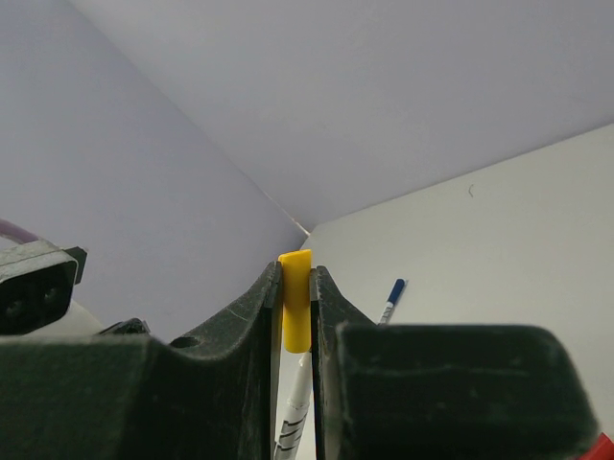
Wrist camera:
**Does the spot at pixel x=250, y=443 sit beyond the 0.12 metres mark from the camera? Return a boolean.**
false

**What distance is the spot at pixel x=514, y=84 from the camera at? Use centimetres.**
~51.6 centimetres

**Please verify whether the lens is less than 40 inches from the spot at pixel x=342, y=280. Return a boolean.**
true

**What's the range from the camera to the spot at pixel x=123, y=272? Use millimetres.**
~781 millimetres

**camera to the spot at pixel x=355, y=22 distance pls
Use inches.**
~22.1 inches

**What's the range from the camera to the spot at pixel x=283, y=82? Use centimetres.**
~71.3 centimetres

